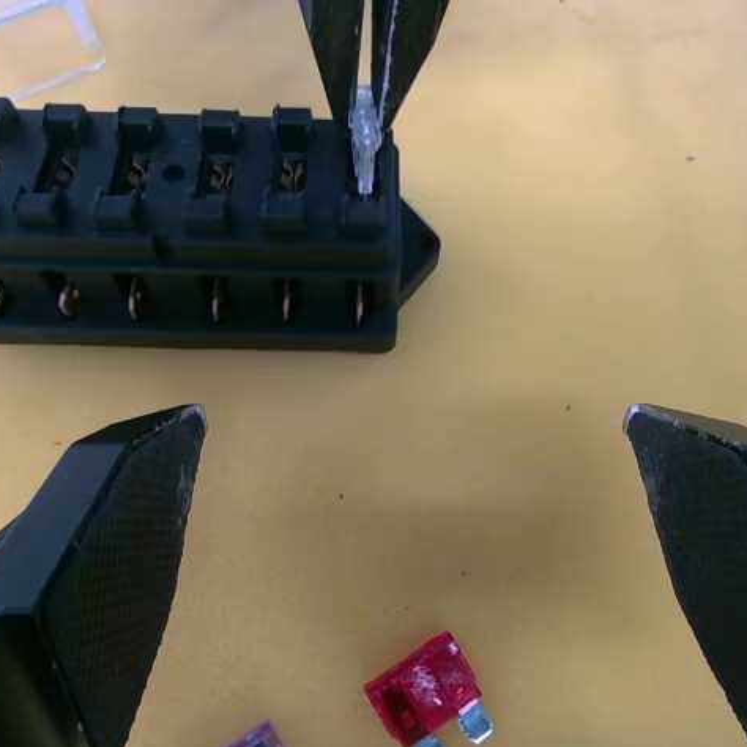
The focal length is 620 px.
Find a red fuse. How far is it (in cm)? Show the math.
Pixel: (427, 691)
Opposite edges: (386, 730), (475, 680)
Span in the image = √((475 - 386)² + (730 - 680)²) = 102 px
Actual span ≈ 1.7 cm
Distance from the camera = focal length · actual span / span in the image = 620 · 1.7 / 102 = 10.3 cm
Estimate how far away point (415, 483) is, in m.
0.120
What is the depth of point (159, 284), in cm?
12.1
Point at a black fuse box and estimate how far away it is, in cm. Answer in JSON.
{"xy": [169, 238], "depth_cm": 11.3}
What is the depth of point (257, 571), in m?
0.112
